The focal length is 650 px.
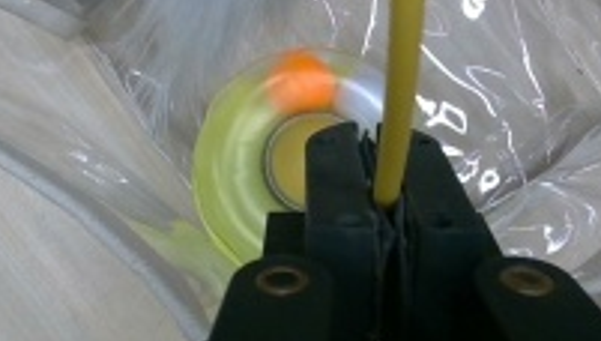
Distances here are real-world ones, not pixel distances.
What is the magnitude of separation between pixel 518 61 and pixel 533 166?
5.2 cm

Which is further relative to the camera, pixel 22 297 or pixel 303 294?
pixel 22 297

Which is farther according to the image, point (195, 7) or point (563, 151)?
point (563, 151)

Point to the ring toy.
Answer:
(255, 163)

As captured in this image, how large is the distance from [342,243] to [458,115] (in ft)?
0.81

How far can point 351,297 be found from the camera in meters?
0.08

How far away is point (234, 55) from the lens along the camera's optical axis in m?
0.30

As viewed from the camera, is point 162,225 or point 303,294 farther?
point 162,225

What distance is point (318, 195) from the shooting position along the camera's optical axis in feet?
0.30

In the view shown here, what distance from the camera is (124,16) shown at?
29.4 centimetres

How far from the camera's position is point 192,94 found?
11.82 inches

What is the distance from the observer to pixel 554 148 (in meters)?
0.32

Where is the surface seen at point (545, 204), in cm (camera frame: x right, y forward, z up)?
(12.2, 32.2, -1.7)

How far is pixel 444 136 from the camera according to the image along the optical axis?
314 millimetres

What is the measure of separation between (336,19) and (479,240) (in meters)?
0.24

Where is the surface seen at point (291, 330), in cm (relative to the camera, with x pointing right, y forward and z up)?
(-0.1, 6.5, -1.6)

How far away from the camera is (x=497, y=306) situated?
68 mm
